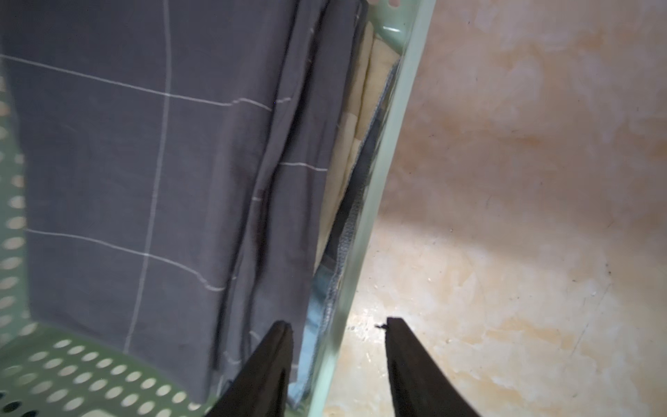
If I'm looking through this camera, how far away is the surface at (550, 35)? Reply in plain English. Relative to the camera, the surface at (550, 35) sits at a depth of 17 centimeters.
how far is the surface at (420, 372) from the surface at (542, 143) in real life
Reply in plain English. The estimated distance from the surface at (420, 372) to the surface at (542, 143) is 18 centimeters.
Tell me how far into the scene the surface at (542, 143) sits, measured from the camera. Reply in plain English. The depth of the surface at (542, 143) is 17 centimeters.
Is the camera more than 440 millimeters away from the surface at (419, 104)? no
